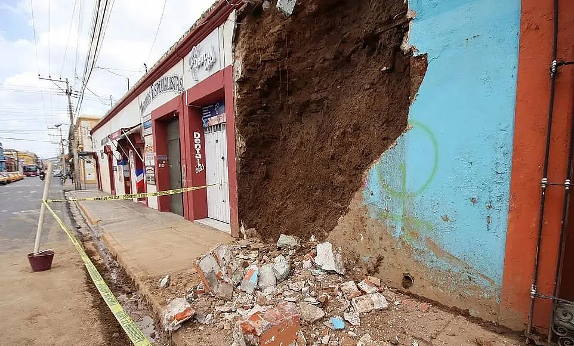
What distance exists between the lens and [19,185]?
1110 inches

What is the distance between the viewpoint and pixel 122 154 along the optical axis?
43.7 ft

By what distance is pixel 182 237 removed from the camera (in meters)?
5.70

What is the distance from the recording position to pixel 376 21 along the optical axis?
3133 mm

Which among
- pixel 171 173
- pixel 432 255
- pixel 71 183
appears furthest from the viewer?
pixel 71 183

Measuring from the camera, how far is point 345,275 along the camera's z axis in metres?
3.03

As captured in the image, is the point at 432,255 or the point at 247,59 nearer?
the point at 432,255

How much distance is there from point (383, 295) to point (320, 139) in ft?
7.23

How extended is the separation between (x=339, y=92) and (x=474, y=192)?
212 cm

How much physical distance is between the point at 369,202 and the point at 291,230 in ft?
5.12

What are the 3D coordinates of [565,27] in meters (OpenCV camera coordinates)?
(1.95, -1.02, 1.87)

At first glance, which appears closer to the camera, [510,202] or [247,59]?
[510,202]

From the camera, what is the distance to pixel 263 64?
14.7 feet

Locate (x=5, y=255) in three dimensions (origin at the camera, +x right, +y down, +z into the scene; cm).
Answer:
(-548, 161, 521)

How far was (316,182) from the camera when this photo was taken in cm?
396

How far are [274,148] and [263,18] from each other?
84.0 inches

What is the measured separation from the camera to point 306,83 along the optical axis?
4156 millimetres

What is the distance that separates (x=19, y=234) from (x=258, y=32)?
8.14m

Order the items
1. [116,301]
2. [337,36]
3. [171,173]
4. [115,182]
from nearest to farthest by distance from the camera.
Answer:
[116,301], [337,36], [171,173], [115,182]

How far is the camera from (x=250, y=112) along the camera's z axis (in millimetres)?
4734

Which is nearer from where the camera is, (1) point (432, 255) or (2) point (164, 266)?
(1) point (432, 255)

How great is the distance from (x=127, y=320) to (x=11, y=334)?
3.74ft

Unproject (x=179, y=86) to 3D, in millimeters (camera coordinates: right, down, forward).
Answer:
(-2879, -2334, 7180)
